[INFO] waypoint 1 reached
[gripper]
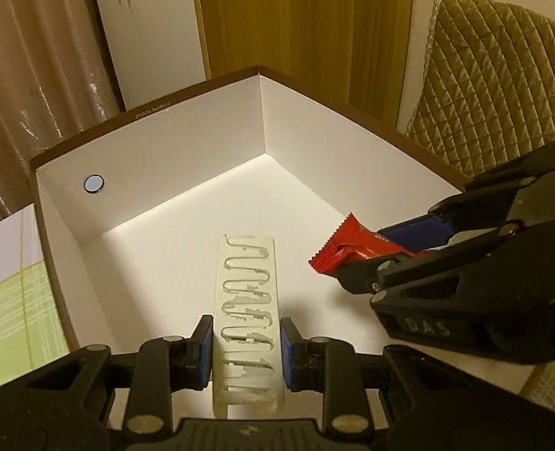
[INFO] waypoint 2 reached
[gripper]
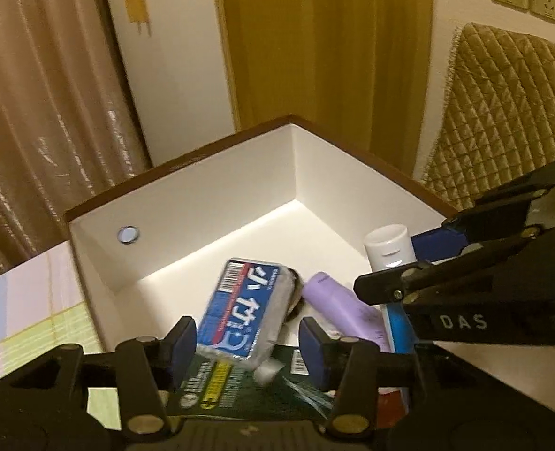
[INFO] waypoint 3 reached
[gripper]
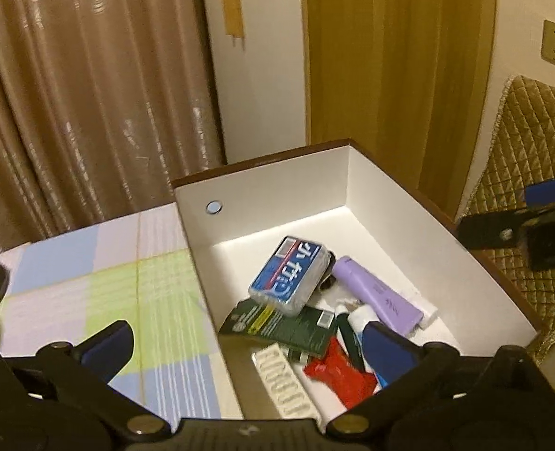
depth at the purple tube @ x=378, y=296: 34.8 cm
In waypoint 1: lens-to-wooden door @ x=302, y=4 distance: 48.5 cm
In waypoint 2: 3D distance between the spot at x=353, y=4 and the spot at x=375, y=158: 37.3 cm
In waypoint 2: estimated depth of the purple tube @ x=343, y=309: 26.6 cm
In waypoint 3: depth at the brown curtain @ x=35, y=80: 101.8 cm
